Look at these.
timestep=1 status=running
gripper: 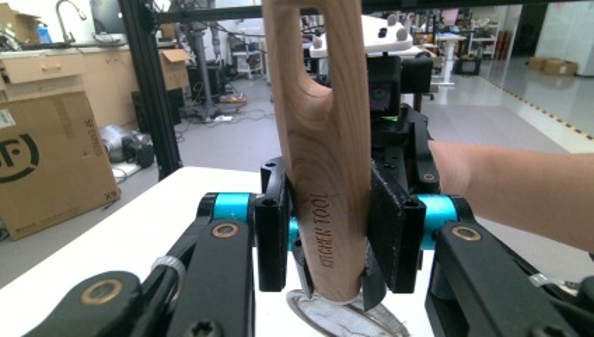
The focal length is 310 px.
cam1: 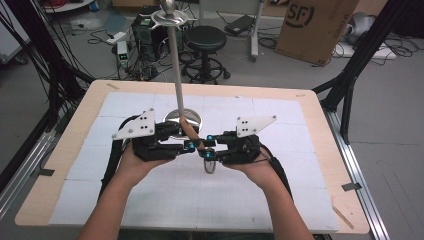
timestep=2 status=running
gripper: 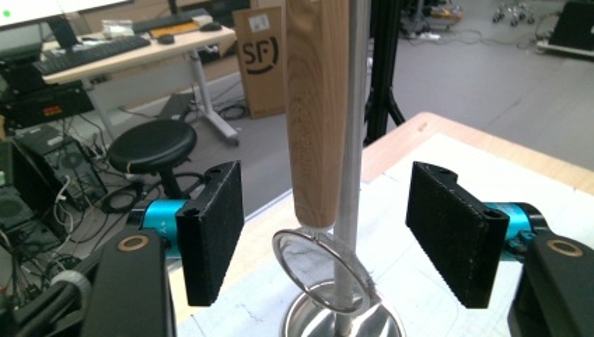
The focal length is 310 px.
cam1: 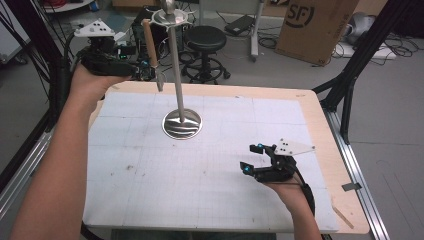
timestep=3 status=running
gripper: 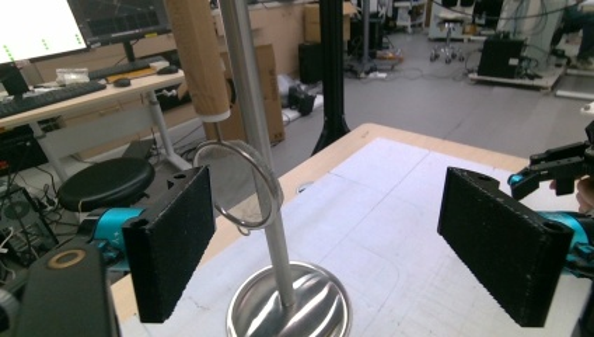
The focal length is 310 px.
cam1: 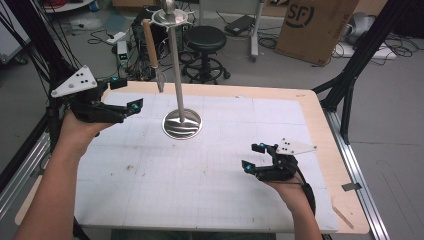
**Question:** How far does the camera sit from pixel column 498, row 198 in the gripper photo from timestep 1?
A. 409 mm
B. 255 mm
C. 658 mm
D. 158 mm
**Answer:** B. 255 mm

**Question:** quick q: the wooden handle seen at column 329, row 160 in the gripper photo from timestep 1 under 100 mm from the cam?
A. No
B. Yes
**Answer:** B. Yes

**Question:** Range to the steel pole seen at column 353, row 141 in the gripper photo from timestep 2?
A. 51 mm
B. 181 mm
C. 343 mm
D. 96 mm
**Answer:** B. 181 mm

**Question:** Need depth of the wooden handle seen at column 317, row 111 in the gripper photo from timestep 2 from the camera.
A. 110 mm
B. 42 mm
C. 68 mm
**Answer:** A. 110 mm

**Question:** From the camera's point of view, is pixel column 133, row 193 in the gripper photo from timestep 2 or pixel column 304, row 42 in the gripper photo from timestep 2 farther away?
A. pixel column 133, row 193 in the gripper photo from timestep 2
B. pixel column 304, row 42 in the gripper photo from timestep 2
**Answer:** A. pixel column 133, row 193 in the gripper photo from timestep 2

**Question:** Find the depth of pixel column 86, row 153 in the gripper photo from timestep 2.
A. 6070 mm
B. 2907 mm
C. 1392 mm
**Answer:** C. 1392 mm

